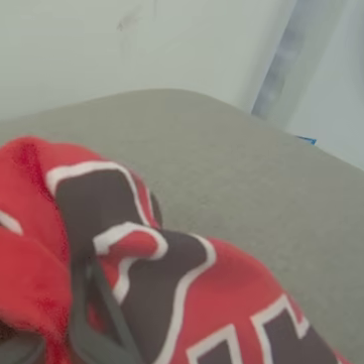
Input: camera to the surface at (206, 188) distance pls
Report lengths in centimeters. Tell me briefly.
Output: The distance between the lens and the surface at (206, 188) is 41.3 cm.
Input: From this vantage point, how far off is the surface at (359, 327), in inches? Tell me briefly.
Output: Looking through the camera, the surface at (359, 327) is about 12.8 in away.
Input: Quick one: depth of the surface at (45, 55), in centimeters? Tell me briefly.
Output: Seen from the camera, the surface at (45, 55) lies at a depth of 64.2 cm.
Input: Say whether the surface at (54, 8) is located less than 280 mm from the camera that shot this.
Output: no
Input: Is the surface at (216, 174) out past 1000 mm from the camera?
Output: no
